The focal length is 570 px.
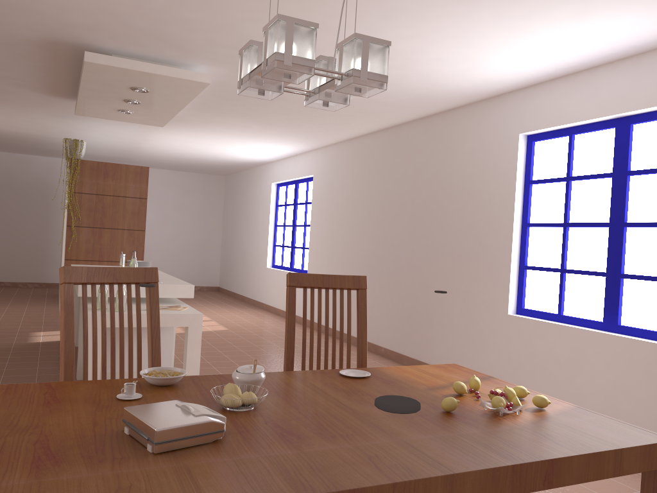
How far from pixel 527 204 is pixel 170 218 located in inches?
347

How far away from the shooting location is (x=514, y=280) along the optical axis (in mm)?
4532

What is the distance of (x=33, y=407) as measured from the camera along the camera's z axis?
1.40 meters

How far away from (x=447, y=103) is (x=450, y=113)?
0.77ft

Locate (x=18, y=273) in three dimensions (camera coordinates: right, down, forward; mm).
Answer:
(-5812, 512, 10682)

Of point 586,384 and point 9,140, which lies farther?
point 9,140

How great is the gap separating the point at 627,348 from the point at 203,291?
31.9 ft

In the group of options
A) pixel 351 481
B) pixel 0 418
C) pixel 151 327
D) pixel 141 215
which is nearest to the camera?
pixel 351 481

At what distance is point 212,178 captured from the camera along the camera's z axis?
40.1 feet

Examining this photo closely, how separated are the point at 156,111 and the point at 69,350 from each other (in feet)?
13.6

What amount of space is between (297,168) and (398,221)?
303cm

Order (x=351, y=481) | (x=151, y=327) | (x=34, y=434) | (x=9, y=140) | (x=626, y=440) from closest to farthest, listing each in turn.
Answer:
(x=351, y=481) < (x=34, y=434) < (x=626, y=440) < (x=151, y=327) < (x=9, y=140)

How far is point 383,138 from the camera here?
6395 millimetres

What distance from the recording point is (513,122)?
15.0 ft

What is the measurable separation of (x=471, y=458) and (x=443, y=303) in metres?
4.10

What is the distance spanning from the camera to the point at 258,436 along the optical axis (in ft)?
4.24

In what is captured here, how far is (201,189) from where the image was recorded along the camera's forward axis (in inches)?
477

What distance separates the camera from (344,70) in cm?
142

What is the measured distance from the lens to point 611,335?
368cm

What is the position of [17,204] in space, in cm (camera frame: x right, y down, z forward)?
(-581, -79, 1064)

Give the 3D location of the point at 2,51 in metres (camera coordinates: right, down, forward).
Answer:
(-2.50, -1.49, 4.36)

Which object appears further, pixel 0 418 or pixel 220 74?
pixel 220 74

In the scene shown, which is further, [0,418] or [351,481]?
[0,418]
